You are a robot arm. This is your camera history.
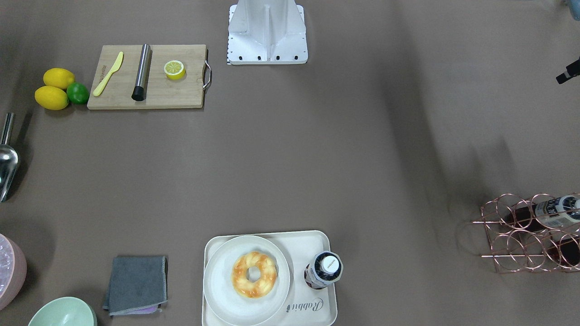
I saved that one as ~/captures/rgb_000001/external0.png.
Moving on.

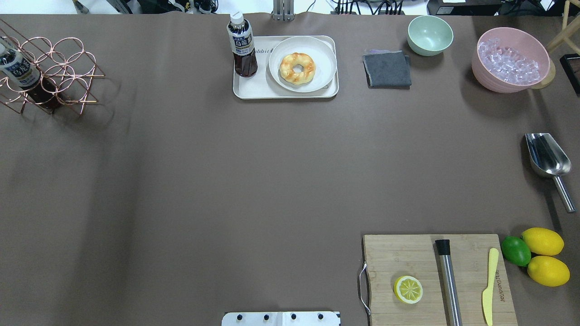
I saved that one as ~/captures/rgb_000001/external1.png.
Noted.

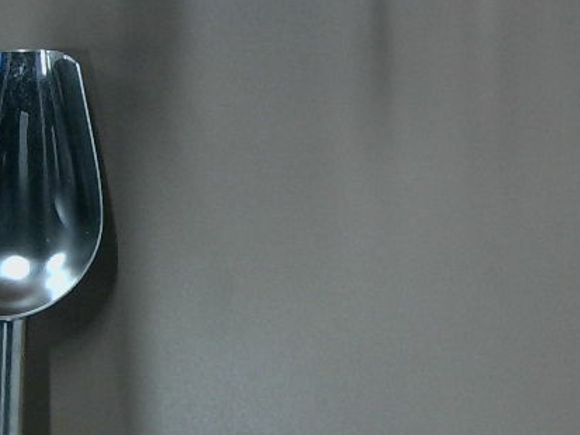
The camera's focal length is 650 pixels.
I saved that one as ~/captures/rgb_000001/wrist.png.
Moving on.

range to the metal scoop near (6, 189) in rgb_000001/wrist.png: 32.1 centimetres.
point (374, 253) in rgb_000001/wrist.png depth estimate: 36.7 centimetres.
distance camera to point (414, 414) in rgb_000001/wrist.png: 37.1 centimetres.
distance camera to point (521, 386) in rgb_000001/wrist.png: 37.6 centimetres.
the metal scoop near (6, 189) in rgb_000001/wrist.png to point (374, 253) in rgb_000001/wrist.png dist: 19.8 centimetres.
